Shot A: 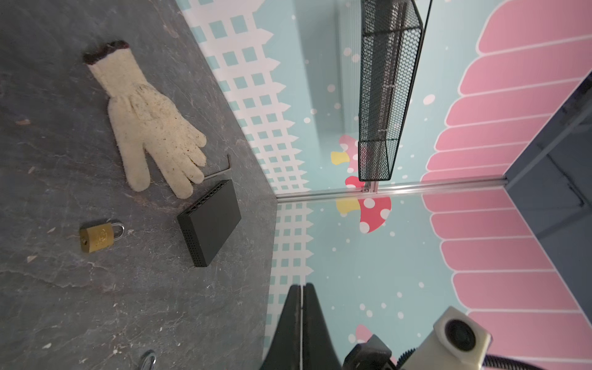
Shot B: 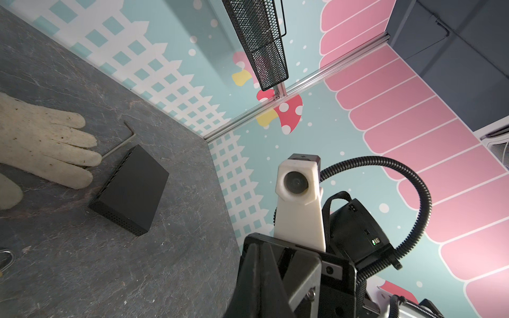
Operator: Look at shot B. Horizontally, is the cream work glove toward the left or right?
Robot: Left
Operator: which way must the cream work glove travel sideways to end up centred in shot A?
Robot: Right
